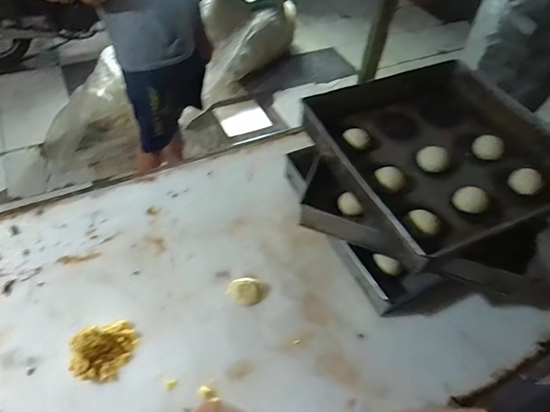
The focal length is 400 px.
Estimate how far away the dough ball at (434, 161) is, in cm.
77.8
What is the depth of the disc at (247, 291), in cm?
74.5
